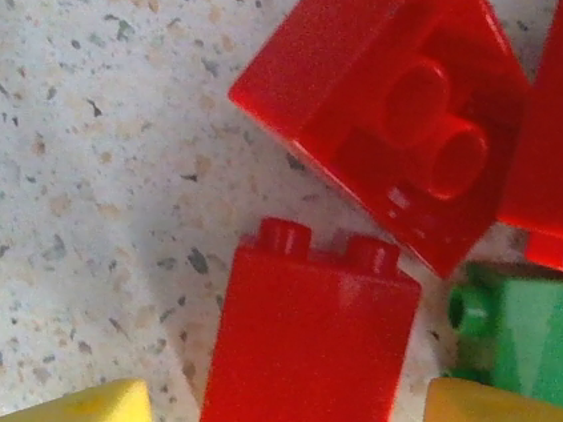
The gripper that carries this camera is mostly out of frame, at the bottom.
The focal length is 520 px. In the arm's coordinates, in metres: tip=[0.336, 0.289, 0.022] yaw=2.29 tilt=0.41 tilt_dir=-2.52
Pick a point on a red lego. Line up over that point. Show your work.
Red lego: pixel (310, 353)
Where the gripper would land: (286, 405)
Offset right in the image ≈ 0.004 m
Offset up in the image ≈ 0.011 m
Image right, in the arm's axes = (cos(yaw), sin(yaw)) = (cos(2.29), sin(2.29)) = (-0.659, 0.752)
Image up, in the arm's axes = (-sin(yaw), cos(yaw)) = (-0.752, -0.659)
Move = offset right × image right + offset up × image up = 0.004 × (-0.659, 0.752) + 0.011 × (-0.752, -0.659) = (-0.011, -0.004) m
Goal = tip + move = (0.336, 0.289) + (-0.011, -0.004) = (0.325, 0.285) m
Length of the move = √((-0.011)² + (-0.004)²) = 0.012 m
Already lined up (within 0.02 m)? 0.012 < 0.02, so yes
